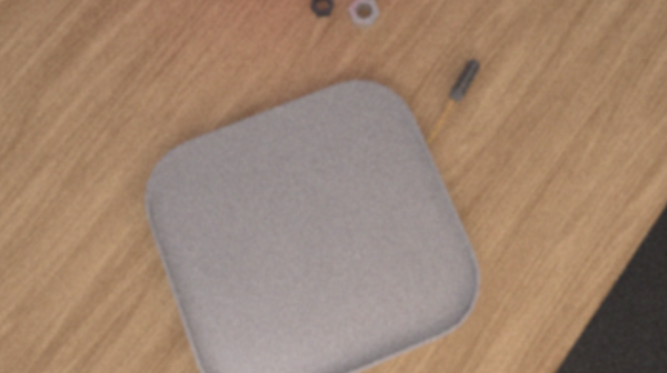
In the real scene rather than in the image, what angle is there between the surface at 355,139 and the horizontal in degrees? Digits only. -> 0
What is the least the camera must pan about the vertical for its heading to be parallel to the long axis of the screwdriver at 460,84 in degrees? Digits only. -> 26
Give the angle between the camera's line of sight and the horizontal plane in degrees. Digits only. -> 81
